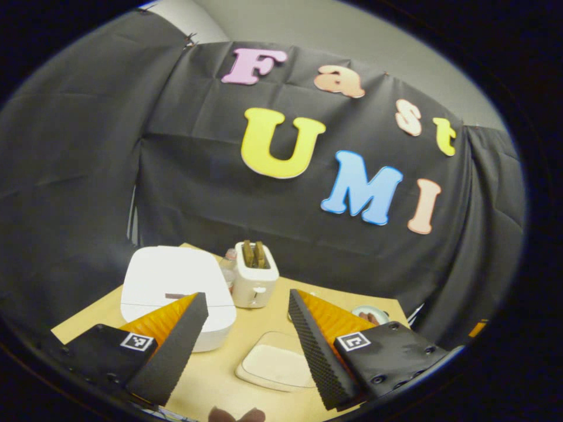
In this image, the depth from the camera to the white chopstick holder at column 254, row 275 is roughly 22 in.
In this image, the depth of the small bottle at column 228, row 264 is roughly 22 in.
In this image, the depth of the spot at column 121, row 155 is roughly 23 in.
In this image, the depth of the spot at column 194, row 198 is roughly 32 in.
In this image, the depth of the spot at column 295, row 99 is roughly 28 in.
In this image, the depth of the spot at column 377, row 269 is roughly 35 in.
